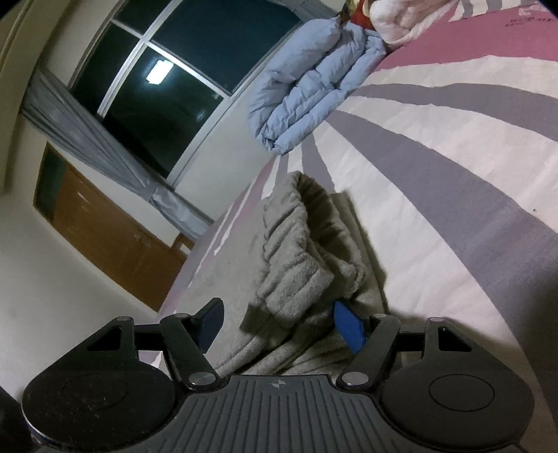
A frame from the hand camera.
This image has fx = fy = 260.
Operator: distance from camera to point [277, 111]?
(1) 1.59 metres
(2) 0.52 metres
(3) 0.75 metres
(4) 1.10 metres
Robot: (3)
Operator: Point [277, 111] from point [96, 214], distance?
(1) 0.20 metres
(2) 1.98 metres
(3) 0.92 metres
(4) 0.42 metres
Robot: (2)
Operator: Can you tell how far point [153, 154] is from the camera?
(1) 1.77 metres
(2) 4.18 metres
(3) 6.43 metres
(4) 2.72 metres
Robot: (1)
Operator: For this image, determine the depth of point [118, 143].
(1) 2.62 metres
(2) 1.58 metres
(3) 4.35 metres
Robot: (2)
Operator: What's the camera's distance to point [96, 214]?
(1) 4.06 metres
(2) 8.73 metres
(3) 1.88 metres
Robot: (3)
Operator: Between point [105, 206] and point [329, 319], what's closest to the camera?
(1) point [105, 206]
(2) point [329, 319]
Robot: (2)
Operator: Estimate how far point [118, 143] lies from point [105, 206] in the physical scene.
(1) 0.58 metres
(2) 1.63 metres
(3) 0.98 metres
Robot: (1)
Operator: How far away does point [349, 110] sit from the point where this was shot?
(1) 1.77 metres
(2) 0.95 metres
(3) 0.28 metres
(4) 0.51 metres
Robot: (4)
